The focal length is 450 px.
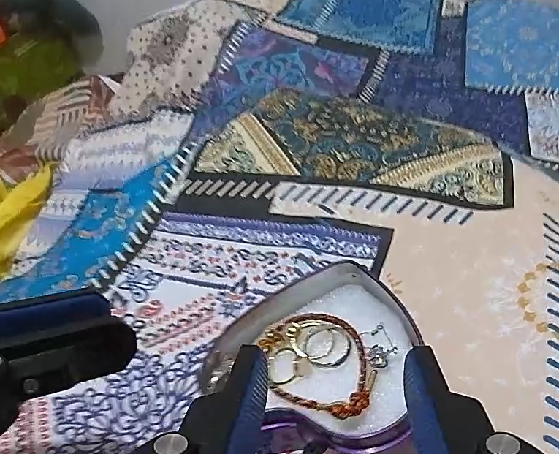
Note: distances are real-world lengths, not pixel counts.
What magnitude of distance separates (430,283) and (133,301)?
0.184 meters

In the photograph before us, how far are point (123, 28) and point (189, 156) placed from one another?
4.926 feet

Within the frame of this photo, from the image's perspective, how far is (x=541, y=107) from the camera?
484 millimetres

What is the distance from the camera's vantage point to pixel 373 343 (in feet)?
0.634

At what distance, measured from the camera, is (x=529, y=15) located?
0.546 meters

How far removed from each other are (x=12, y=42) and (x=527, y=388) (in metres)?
1.744

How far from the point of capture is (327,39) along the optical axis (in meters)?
0.643

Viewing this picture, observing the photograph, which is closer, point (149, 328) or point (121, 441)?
point (121, 441)

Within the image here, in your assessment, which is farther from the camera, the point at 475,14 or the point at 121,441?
the point at 475,14

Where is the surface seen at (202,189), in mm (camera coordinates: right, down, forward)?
(-59, -28, 339)

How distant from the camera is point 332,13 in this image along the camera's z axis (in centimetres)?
68.7

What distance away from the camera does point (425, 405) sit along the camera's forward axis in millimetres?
91

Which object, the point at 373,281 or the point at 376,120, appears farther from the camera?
the point at 376,120

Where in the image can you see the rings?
(314, 346)

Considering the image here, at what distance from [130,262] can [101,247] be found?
0.034m

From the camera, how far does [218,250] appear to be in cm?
29.6

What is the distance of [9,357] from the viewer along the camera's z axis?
10.8 cm

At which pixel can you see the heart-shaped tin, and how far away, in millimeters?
[381, 441], 146 millimeters

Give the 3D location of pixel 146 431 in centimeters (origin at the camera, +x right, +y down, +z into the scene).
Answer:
(-7.0, 10.3, 20.8)
